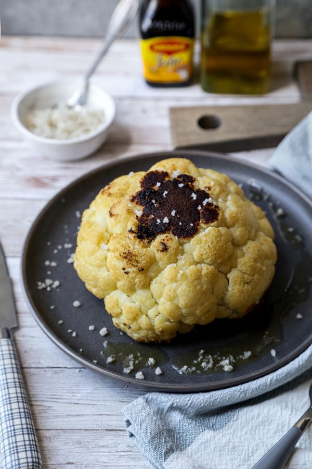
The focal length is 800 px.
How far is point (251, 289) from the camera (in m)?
0.660
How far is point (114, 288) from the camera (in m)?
0.667
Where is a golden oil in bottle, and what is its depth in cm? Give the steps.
Position in the image: (235, 52)
Edges: (230, 93), (242, 10)
Apparent size = sqrt((242 - 230)**2 + (93 - 10)**2) = 84 px
Physical size ~ 9.1 cm
Distance from the camera = focal length * physical size / apparent size = 800 * 9.1 / 84 = 86.7 cm
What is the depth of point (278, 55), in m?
0.972
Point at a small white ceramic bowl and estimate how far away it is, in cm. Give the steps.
Position in the image: (50, 100)
Edges: (11, 110), (108, 127)
Apparent size = sqrt((108 - 11)**2 + (127 - 110)**2) = 98 px
Physical size ~ 10.5 cm
Distance from the camera = focal length * physical size / apparent size = 800 * 10.5 / 98 = 85.7 cm
